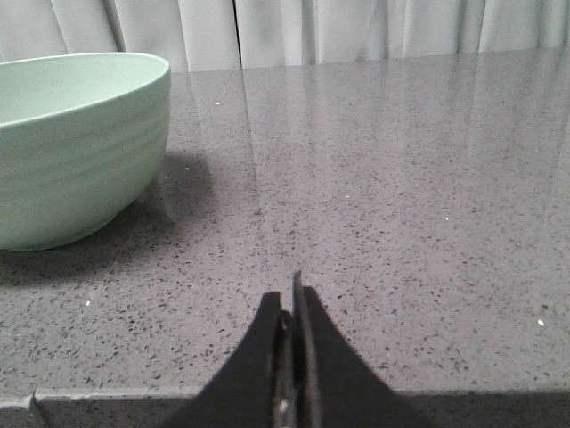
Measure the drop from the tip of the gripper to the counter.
approximately 70 mm
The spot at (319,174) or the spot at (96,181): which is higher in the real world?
the spot at (96,181)
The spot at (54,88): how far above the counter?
approximately 74 mm
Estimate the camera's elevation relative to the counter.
approximately 155 mm
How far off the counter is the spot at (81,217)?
approximately 32 mm
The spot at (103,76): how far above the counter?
approximately 80 mm
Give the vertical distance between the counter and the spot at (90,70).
approximately 85 mm
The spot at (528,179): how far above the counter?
approximately 0 mm
